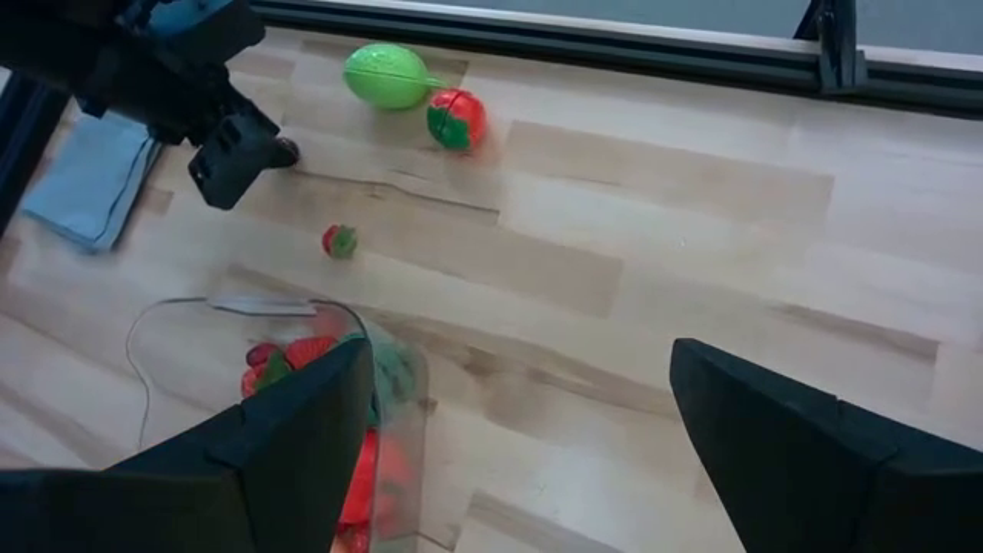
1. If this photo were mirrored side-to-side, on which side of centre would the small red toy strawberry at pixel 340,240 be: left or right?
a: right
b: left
a
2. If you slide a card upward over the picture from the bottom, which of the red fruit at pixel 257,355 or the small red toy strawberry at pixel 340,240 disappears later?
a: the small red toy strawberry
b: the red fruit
a
